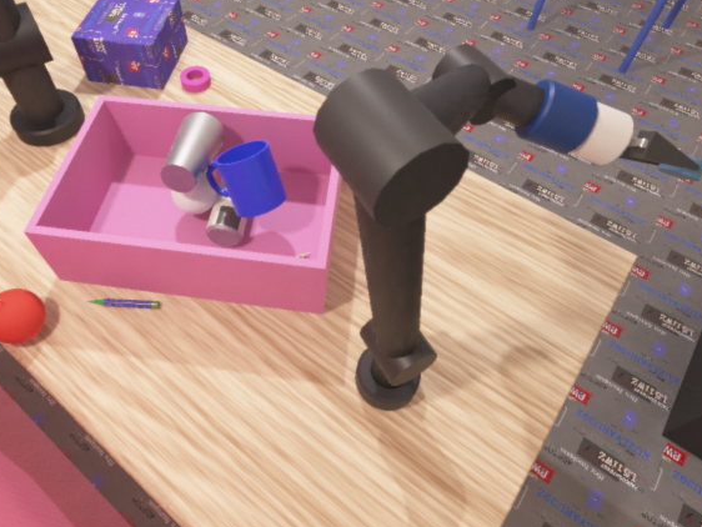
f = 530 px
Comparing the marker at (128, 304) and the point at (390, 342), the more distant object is the marker at (128, 304).
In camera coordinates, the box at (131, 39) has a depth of 87cm.
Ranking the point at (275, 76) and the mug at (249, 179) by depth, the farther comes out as the point at (275, 76).
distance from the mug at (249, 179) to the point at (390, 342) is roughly 29cm
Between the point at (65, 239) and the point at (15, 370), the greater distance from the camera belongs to the point at (15, 370).
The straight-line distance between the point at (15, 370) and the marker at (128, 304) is 79cm.
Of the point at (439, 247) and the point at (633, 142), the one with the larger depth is the point at (439, 247).
